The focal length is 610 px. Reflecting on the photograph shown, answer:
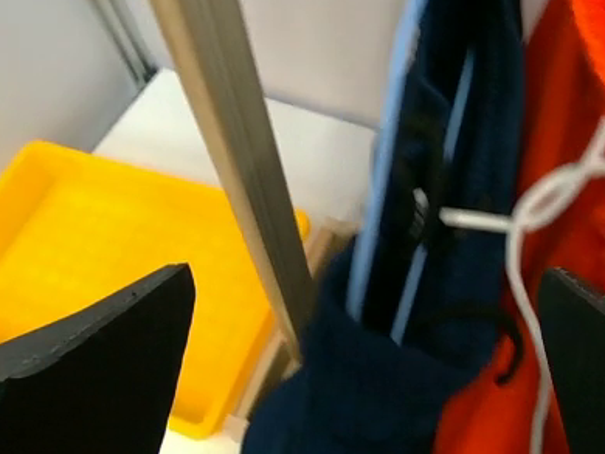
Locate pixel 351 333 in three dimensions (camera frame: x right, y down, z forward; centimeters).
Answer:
(1.6, 3.4, 19.0)

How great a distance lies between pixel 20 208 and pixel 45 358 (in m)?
0.738

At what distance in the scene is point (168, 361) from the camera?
12.7 centimetres

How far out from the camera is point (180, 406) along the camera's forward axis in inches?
24.80

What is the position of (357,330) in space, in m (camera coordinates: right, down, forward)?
(0.017, 0.033, 0.189)

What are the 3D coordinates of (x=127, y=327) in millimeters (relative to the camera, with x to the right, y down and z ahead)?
(-31, 18, 110)

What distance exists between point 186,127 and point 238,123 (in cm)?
54.7

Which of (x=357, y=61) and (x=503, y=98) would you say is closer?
(x=503, y=98)

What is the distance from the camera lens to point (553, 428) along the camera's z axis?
1.190 feet

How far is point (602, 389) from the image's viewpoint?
0.104 m

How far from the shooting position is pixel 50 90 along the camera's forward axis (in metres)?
0.782

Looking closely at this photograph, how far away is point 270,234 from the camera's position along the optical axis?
435 mm

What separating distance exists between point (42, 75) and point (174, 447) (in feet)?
1.567

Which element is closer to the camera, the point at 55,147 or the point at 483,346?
the point at 483,346

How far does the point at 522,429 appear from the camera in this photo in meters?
0.385

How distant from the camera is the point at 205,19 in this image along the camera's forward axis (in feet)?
0.979

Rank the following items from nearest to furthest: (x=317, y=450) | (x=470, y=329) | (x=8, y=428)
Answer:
(x=8, y=428) < (x=317, y=450) < (x=470, y=329)

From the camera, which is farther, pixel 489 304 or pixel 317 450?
pixel 489 304

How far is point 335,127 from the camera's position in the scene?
74.9 cm

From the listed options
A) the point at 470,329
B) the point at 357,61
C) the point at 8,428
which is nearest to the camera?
the point at 8,428

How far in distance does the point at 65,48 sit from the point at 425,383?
736 mm

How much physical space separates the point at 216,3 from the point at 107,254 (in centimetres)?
50.9

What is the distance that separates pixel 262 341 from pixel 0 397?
0.592 m
